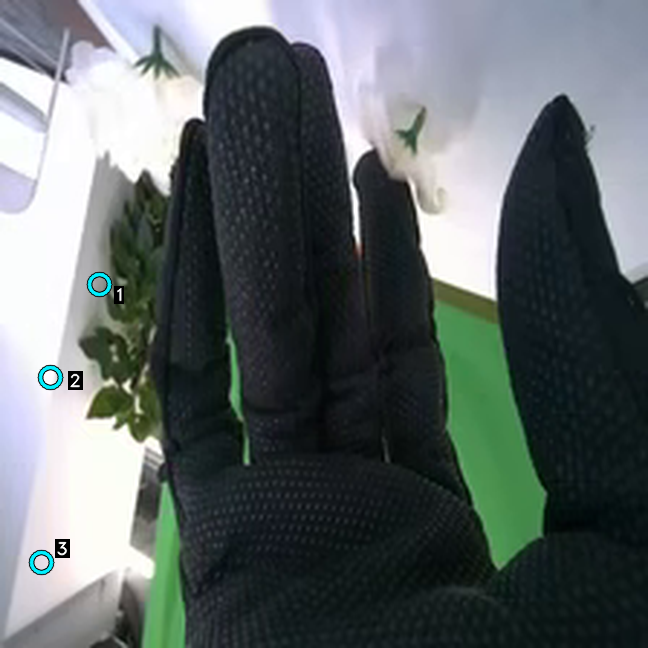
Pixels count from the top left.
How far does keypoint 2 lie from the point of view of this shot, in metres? 2.27 m
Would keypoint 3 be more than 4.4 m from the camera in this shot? no
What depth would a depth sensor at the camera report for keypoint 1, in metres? 2.50 m
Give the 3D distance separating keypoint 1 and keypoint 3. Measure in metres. 1.20 m
